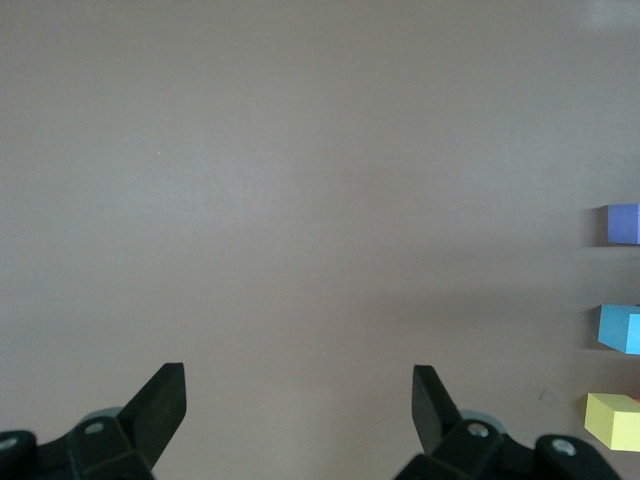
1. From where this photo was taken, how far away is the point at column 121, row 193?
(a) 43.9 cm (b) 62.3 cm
b
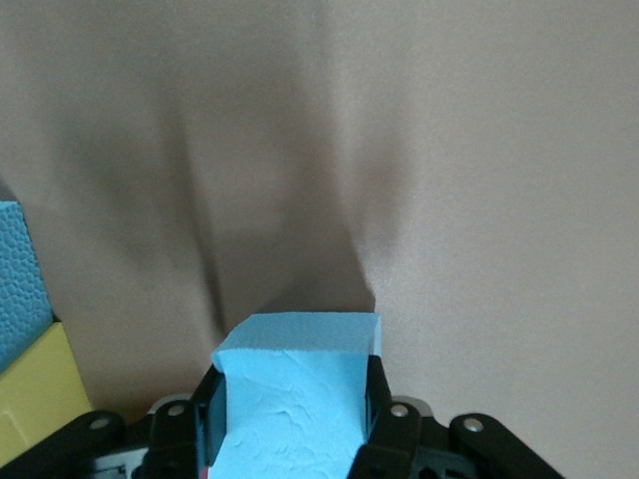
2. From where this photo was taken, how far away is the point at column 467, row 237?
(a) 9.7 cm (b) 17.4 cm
b
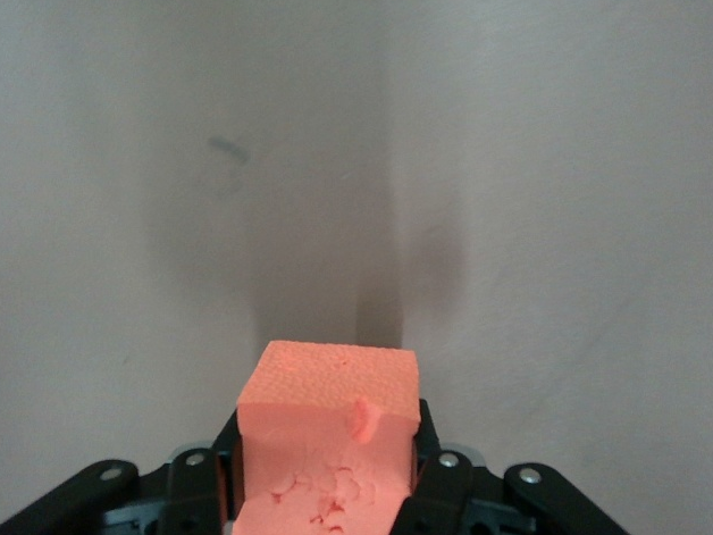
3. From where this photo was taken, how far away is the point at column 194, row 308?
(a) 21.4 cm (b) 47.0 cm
a
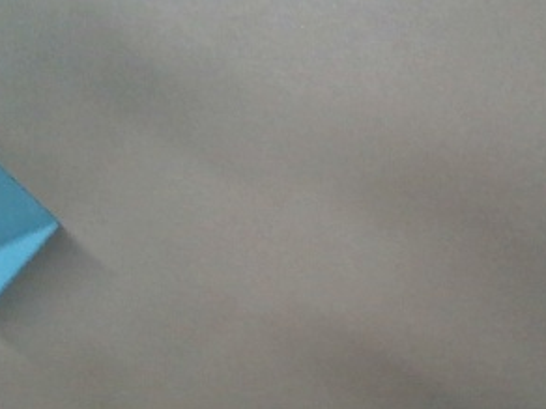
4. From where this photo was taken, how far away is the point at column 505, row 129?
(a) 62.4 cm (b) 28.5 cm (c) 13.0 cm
b
